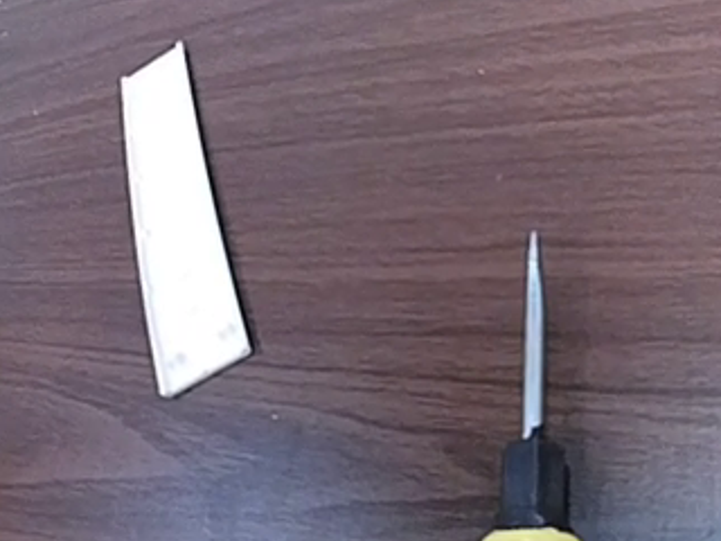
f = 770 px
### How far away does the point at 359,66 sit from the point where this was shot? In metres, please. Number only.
0.242

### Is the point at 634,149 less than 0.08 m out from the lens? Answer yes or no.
No.

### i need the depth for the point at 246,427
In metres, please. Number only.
0.189

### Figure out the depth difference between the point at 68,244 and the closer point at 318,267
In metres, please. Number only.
0.052

